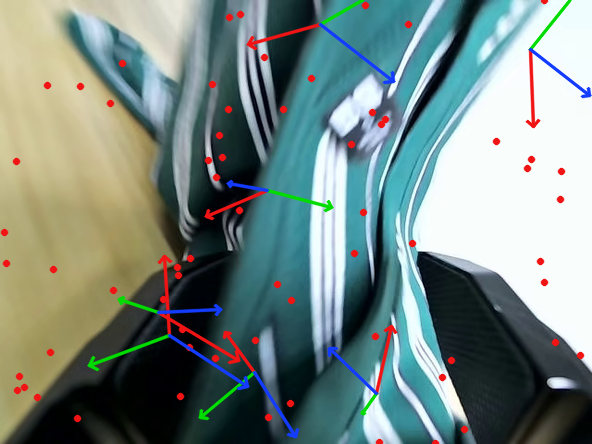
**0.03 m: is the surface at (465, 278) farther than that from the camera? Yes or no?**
yes

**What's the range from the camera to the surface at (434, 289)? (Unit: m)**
0.086

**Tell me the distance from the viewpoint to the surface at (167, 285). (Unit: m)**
0.066

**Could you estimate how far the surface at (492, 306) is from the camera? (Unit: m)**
0.061

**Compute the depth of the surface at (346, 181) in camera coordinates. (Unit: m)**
0.081

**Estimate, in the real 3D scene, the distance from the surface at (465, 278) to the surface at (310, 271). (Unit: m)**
0.039

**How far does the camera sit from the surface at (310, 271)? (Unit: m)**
0.079

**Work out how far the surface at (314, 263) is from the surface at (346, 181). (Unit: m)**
0.025

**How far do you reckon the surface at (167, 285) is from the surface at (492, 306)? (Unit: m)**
0.073

